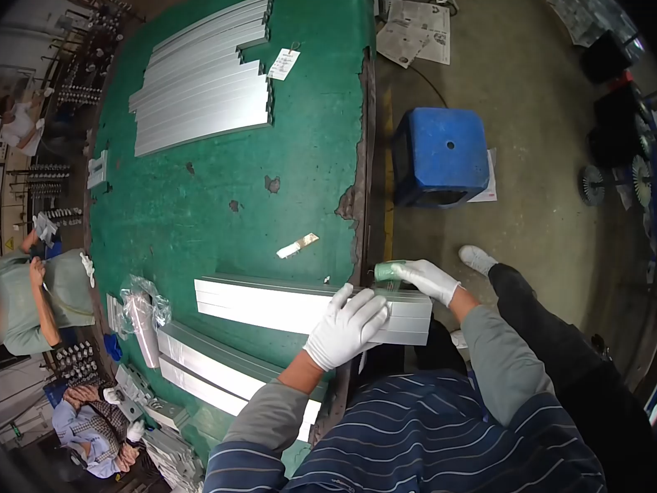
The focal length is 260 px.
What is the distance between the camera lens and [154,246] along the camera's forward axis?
0.612 meters

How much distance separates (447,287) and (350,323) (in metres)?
0.187

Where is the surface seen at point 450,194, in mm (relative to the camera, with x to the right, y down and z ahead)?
(607, -258, 1138)

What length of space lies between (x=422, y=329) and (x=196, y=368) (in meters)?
0.537

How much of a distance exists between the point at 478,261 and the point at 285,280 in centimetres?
89.0

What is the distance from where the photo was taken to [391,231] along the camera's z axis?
1163mm

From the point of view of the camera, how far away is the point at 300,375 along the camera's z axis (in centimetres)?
37.6

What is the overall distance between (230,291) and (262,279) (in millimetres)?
79

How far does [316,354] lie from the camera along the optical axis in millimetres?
409

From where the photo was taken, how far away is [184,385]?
0.548 meters

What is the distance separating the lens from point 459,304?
40.0 cm

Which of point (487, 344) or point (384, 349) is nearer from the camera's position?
point (487, 344)

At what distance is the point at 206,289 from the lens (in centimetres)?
50.6

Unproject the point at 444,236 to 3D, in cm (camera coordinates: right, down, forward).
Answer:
(54.0, -4.7, 110.3)

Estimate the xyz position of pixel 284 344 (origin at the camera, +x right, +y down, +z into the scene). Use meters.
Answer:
(-0.102, 0.230, 0.560)

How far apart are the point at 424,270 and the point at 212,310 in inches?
17.54

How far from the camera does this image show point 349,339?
15.38 inches

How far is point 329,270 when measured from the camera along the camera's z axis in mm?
521

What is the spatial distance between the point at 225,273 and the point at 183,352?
24.5 cm
